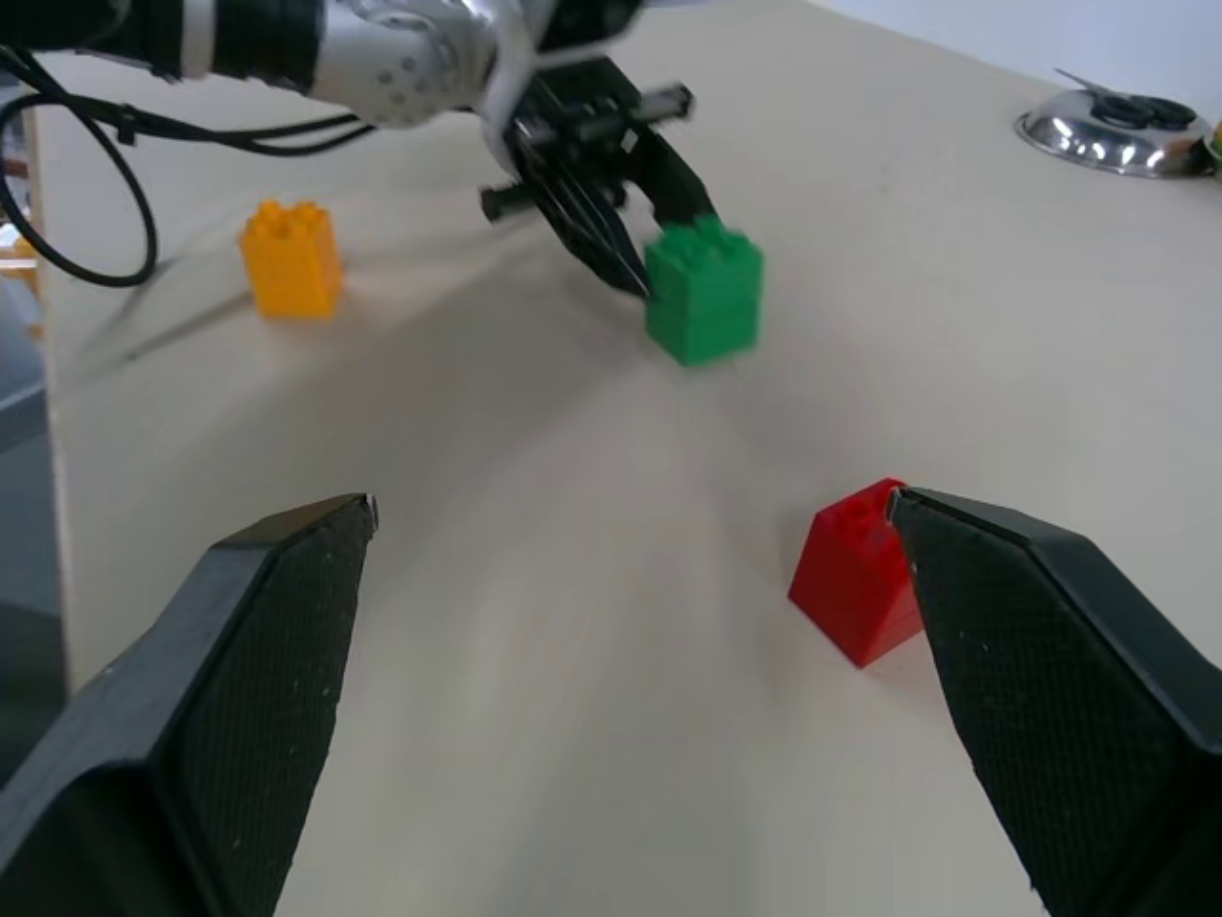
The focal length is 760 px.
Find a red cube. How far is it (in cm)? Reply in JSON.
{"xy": [850, 587], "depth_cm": 20.5}
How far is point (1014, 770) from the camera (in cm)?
7.4
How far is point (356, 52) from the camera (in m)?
0.31
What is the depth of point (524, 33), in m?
0.31
